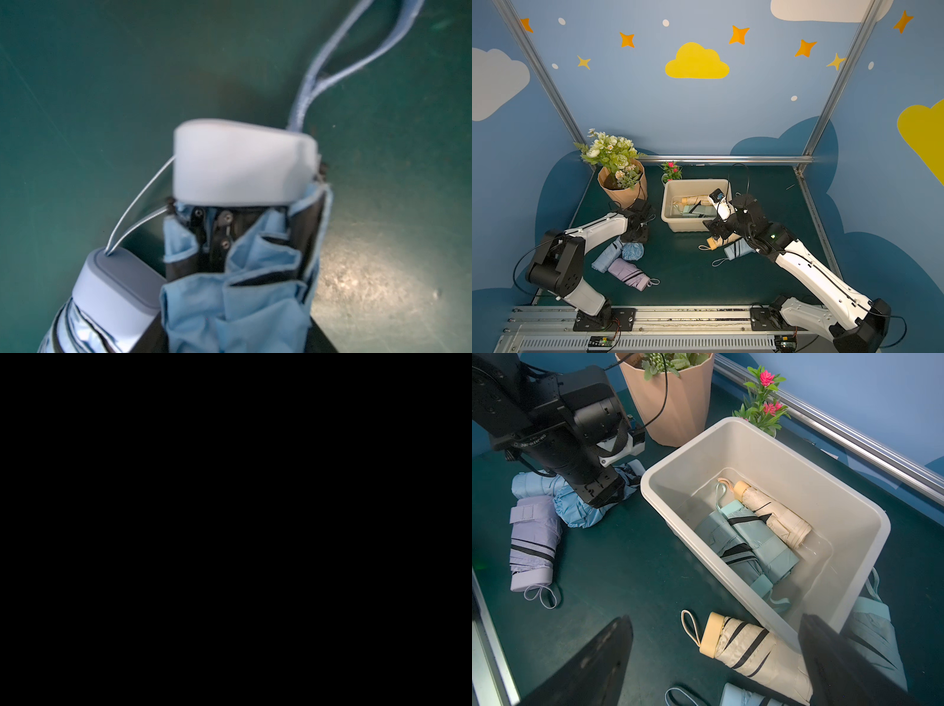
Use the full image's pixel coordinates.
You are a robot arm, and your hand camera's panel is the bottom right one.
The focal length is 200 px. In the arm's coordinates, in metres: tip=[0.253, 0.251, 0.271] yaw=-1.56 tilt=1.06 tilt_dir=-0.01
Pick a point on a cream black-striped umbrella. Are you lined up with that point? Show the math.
Cream black-striped umbrella: pixel (755, 651)
Where the gripper would land if lowered vertically: (706, 655)
Error right in the image ≈ 0.068 m
Error up in the image ≈ 0.004 m
Image right, in the arm's axes = (cos(yaw), sin(yaw)) = (cos(-1.56), sin(-1.56)) = (0.011, -1.000)
Image up, in the arm's axes = (-sin(yaw), cos(yaw)) = (1.000, 0.011)
Move = error right · image right + error up · image up = 0.068 · (0.011, -1.000) + 0.004 · (1.000, 0.011) = (0.005, -0.068) m
New position = tip + move = (0.253, 0.251) + (0.005, -0.068) = (0.258, 0.183) m
Length of the move = √(0.005² + (-0.068)²) = 0.068 m
Lined up (within 0.02 m)? 0.068 ≥ 0.02, so no
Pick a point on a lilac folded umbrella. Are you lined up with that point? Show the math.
Lilac folded umbrella: pixel (533, 539)
Where the gripper would land if lowered vertically: (706, 655)
Error right in the image ≈ -0.313 m
Error up in the image ≈ 0.157 m
Image right, in the arm's axes = (cos(yaw), sin(yaw)) = (cos(-1.56), sin(-1.56)) = (0.011, -1.000)
Image up, in the arm's axes = (-sin(yaw), cos(yaw)) = (1.000, 0.011)
Move = error right · image right + error up · image up = -0.313 · (0.011, -1.000) + 0.157 · (1.000, 0.011) = (0.154, 0.315) m
New position = tip + move = (0.253, 0.251) + (0.154, 0.315) = (0.407, 0.566) m
Length of the move = √(0.154² + 0.315²) = 0.351 m
Lined up (within 0.02 m)? 0.351 ≥ 0.02, so no
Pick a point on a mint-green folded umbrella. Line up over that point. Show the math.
Mint-green folded umbrella: pixel (755, 539)
Where the gripper would land if lowered vertically: (706, 655)
Error right in the image ≈ 0.082 m
Error up in the image ≈ 0.165 m
Image right, in the arm's axes = (cos(yaw), sin(yaw)) = (cos(-1.56), sin(-1.56)) = (0.011, -1.000)
Image up, in the arm's axes = (-sin(yaw), cos(yaw)) = (1.000, 0.011)
Move = error right · image right + error up · image up = 0.082 · (0.011, -1.000) + 0.165 · (1.000, 0.011) = (0.166, -0.080) m
New position = tip + move = (0.253, 0.251) + (0.166, -0.080) = (0.419, 0.171) m
Length of the move = √(0.166² + (-0.080)²) = 0.184 m
Lined up before the move (within 0.02 m)? 0.184 ≥ 0.02, so no
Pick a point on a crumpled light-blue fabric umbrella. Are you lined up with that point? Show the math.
Crumpled light-blue fabric umbrella: pixel (577, 511)
Where the gripper would land if lowered vertically: (706, 655)
Error right in the image ≈ -0.245 m
Error up in the image ≈ 0.205 m
Image right, in the arm's axes = (cos(yaw), sin(yaw)) = (cos(-1.56), sin(-1.56)) = (0.011, -1.000)
Image up, in the arm's axes = (-sin(yaw), cos(yaw)) = (1.000, 0.011)
Move = error right · image right + error up · image up = -0.245 · (0.011, -1.000) + 0.205 · (1.000, 0.011) = (0.202, 0.247) m
New position = tip + move = (0.253, 0.251) + (0.202, 0.247) = (0.455, 0.498) m
Length of the move = √(0.202² + 0.247²) = 0.319 m
Lined up (within 0.02 m)? 0.319 ≥ 0.02, so no
